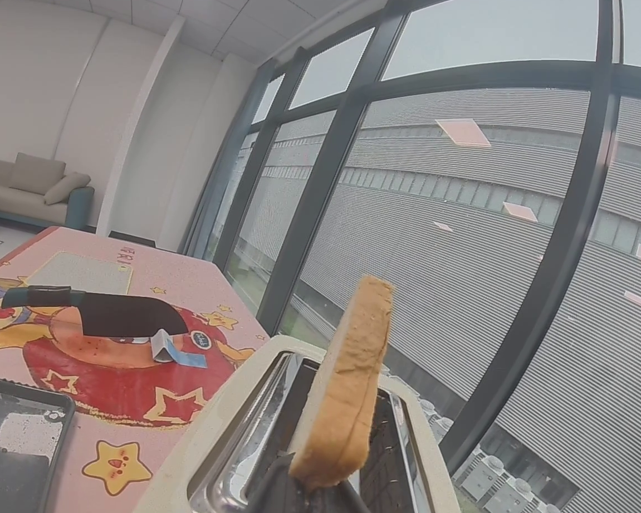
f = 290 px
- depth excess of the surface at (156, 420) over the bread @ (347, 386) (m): 0.19
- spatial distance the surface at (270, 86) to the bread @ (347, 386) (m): 4.16
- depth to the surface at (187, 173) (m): 3.55
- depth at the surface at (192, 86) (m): 3.41
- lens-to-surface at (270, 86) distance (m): 3.52
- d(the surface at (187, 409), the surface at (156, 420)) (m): 0.05
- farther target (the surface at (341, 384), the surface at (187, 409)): surface at (187, 409)
